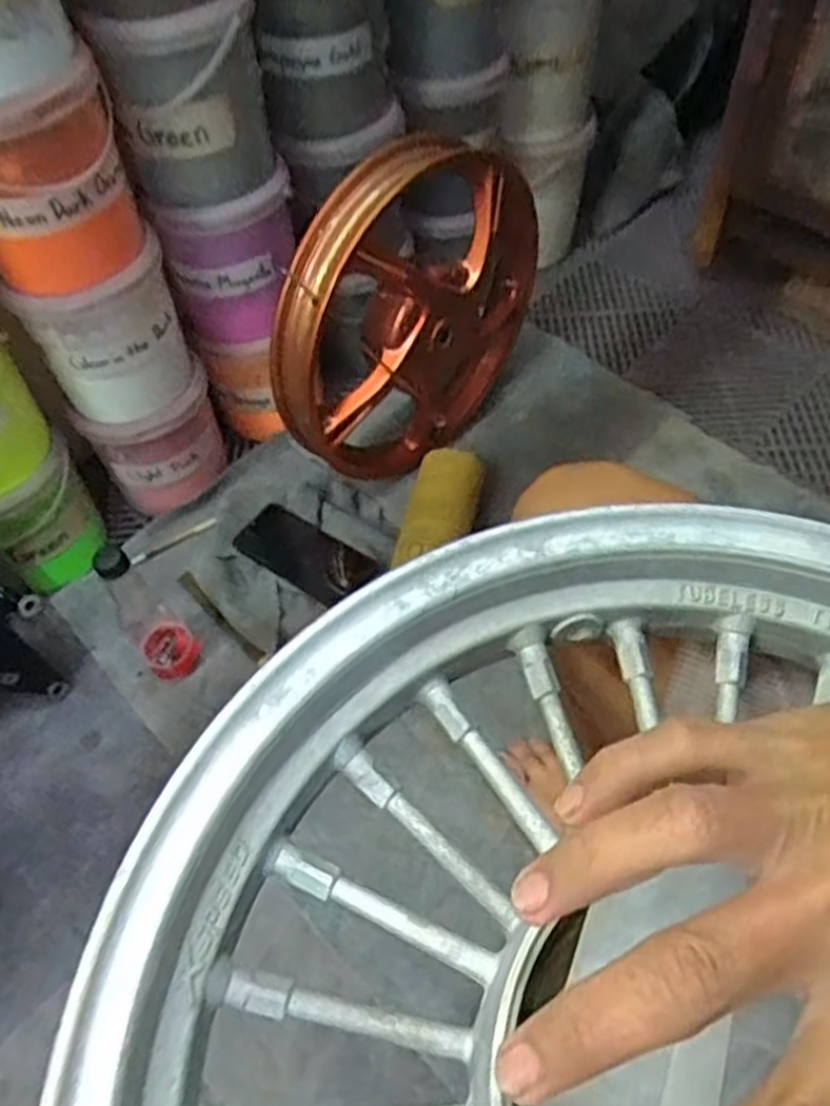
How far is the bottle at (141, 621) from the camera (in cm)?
84.1
